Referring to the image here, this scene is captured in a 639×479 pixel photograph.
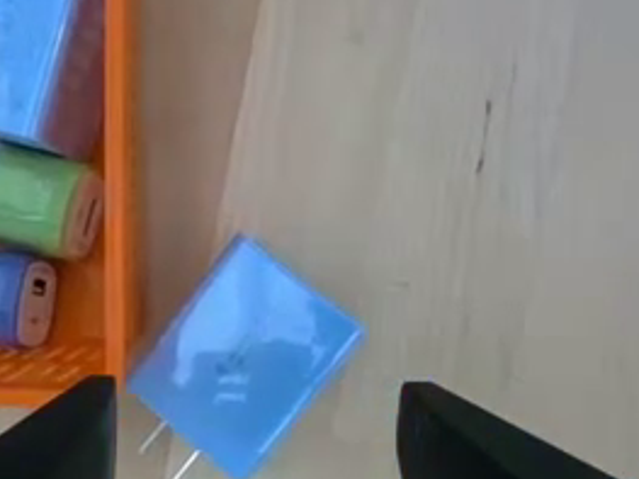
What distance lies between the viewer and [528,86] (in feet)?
0.81

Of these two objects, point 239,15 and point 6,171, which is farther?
point 239,15

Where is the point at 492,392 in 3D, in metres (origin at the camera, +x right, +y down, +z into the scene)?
(0.049, 0.045, 0.238)

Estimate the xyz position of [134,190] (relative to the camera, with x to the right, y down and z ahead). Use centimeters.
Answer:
(-5.6, -1.5, 23.2)

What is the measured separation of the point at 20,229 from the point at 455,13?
0.475 ft

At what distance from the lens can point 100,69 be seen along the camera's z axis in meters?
0.23

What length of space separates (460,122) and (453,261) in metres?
0.04

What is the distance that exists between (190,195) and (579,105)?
0.12 m

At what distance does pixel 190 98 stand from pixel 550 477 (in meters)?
0.20

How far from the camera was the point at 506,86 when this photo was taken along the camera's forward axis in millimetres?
246

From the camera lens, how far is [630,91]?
24.4cm

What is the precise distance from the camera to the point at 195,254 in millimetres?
246

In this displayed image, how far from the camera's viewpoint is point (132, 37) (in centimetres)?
22.2

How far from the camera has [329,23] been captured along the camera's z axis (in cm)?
25.1

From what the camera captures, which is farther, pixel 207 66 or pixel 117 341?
pixel 207 66

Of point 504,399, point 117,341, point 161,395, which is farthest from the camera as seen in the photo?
point 504,399

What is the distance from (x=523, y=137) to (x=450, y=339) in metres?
0.06

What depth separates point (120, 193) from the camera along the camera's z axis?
190 millimetres

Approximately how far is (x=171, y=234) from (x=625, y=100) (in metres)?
0.14

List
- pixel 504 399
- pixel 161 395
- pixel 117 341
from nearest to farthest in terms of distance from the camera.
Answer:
1. pixel 117 341
2. pixel 161 395
3. pixel 504 399

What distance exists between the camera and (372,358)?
9.46 inches

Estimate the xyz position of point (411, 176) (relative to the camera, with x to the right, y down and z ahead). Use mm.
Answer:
(26, -19, 245)

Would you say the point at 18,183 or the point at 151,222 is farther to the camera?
the point at 151,222
